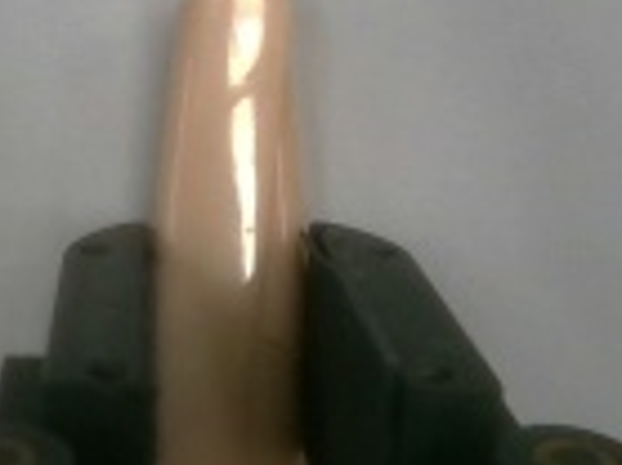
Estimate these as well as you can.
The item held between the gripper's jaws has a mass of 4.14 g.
### Quick one: the surface at x=570, y=444 or the surface at x=454, y=73, which is farther out from the camera?
the surface at x=454, y=73

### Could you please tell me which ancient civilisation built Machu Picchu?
The Inca

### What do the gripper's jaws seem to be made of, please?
Probably plastic

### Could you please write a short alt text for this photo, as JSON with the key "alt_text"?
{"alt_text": "A glossy, peach-coloured, elongated object between two dark gripper jaws, against a plain grey background"}

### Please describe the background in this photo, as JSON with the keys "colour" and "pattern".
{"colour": "grey", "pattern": "plain"}

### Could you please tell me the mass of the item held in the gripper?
The item held in the gripper has a mass of 4.14 g.

